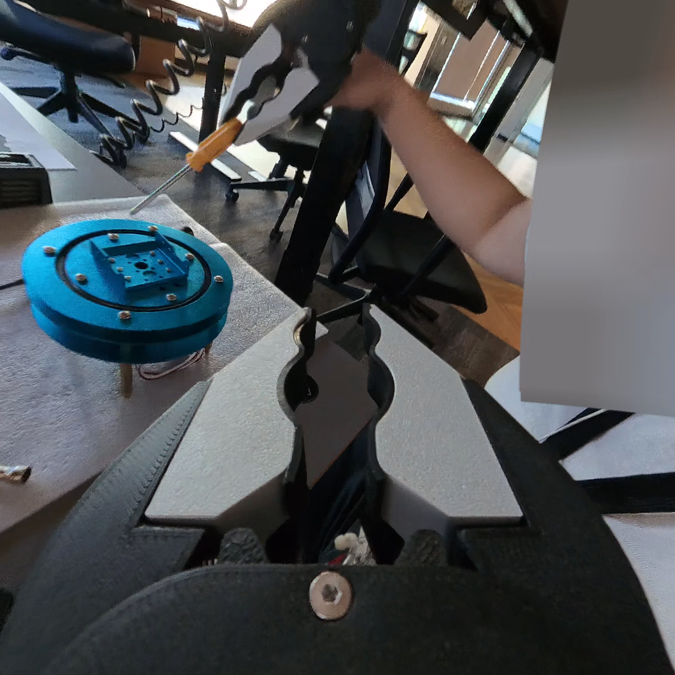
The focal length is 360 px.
Quick check: how far is the spot at pixel <409, 199> from the spot at pixel <169, 417> (cm)? Leave out the unit. 345.5
How far is the spot at pixel <23, 114> from the spot at pixel <220, 306> (cm)? Leave out the unit. 50.1
Distance from camera to the spot at pixel <24, 192>: does it exceed 60 centimetres? Nope
